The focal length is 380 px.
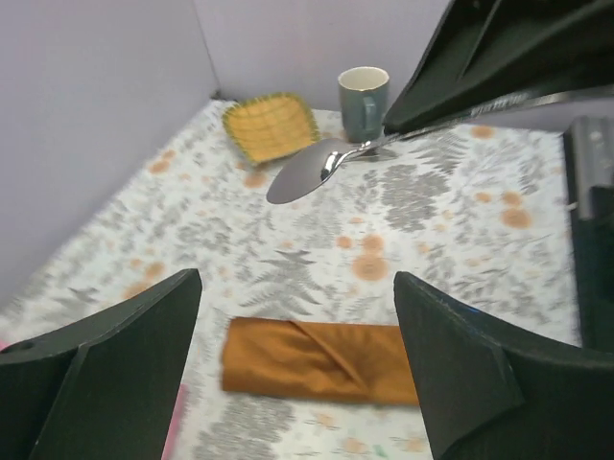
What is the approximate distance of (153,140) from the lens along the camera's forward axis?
746 millimetres

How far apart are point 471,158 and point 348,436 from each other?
47.5 cm

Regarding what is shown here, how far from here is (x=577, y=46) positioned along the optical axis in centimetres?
14.4

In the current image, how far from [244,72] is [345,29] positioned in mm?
262

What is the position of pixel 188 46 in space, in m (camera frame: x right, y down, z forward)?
(-0.234, -0.395, 0.787)

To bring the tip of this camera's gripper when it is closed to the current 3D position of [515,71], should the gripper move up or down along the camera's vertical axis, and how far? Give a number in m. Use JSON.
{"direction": "up", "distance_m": 0.085}

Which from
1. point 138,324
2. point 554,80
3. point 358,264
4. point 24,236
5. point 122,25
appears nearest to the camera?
point 138,324

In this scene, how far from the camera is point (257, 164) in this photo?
67.7 cm

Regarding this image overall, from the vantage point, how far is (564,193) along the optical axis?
54.1cm

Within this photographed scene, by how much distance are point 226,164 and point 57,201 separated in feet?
0.917

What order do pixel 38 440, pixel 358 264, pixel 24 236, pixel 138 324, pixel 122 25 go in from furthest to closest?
pixel 122 25, pixel 24 236, pixel 358 264, pixel 138 324, pixel 38 440

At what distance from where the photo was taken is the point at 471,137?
2.168 ft

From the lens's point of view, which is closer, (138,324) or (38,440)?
(38,440)

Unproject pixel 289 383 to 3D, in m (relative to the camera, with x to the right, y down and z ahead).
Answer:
(-0.010, 0.154, 0.384)

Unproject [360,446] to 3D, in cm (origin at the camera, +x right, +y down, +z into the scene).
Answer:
(5.7, 20.1, 35.2)

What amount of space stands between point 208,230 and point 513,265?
0.424m

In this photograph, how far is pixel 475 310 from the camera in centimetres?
10.2

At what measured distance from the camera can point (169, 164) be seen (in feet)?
2.345

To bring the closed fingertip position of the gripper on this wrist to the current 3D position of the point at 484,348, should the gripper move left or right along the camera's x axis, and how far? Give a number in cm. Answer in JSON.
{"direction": "right", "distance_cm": 4.0}

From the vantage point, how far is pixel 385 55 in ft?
2.300

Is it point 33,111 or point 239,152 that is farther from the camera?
point 239,152

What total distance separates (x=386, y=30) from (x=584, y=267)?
501 mm

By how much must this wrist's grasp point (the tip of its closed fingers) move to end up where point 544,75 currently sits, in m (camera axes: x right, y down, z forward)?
(0.102, -0.083, 0.004)

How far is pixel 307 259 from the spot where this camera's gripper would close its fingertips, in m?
0.366

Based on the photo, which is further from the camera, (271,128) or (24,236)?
(271,128)

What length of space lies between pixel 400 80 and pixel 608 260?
18.26 inches

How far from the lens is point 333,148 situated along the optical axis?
18.8 centimetres
